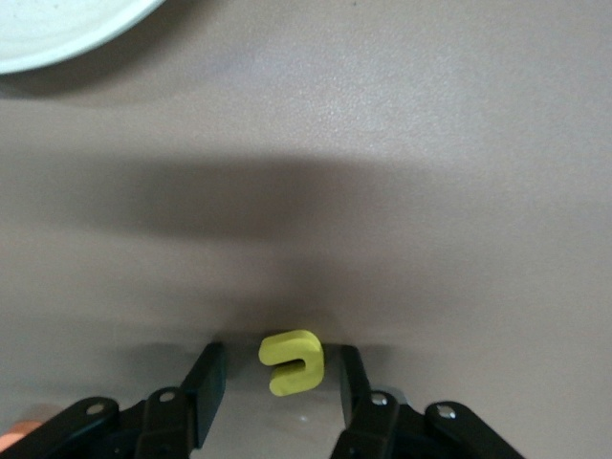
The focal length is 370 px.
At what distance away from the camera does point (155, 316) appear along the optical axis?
15.0 cm

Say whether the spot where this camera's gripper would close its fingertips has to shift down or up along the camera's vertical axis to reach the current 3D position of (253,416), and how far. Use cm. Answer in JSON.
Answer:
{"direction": "down", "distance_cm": 2.0}

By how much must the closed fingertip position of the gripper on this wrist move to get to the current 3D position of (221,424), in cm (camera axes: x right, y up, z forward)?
(-2.7, -2.4, -0.4)

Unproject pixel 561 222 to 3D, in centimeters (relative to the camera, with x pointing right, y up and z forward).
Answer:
(9.7, 0.3, 14.0)

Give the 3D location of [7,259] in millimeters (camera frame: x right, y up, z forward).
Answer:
(-120, -11, 146)

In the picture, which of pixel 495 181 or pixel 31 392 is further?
pixel 31 392

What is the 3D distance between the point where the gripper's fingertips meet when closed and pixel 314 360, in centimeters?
2.4

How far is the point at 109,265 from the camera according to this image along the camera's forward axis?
146mm

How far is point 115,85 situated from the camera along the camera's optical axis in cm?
13.2

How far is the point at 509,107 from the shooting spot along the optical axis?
13.1 centimetres

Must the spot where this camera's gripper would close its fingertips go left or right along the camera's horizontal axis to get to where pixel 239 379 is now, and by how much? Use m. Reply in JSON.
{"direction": "left", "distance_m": 0.018}

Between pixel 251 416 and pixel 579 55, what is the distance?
0.187m

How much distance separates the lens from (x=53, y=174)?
13.9 cm

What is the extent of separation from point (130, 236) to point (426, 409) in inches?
4.76

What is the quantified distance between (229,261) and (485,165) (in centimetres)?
10.3

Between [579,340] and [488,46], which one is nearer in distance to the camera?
[488,46]

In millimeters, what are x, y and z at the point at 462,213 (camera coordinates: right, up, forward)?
(58, 7, 140)

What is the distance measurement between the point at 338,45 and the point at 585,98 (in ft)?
0.295

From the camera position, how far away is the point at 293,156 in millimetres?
136

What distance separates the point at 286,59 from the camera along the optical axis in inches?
5.09

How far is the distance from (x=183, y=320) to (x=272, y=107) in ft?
0.299

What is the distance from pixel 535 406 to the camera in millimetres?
156

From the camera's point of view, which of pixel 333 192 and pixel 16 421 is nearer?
pixel 333 192

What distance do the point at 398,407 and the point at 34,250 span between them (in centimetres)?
14.7

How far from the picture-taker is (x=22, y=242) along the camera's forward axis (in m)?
0.144
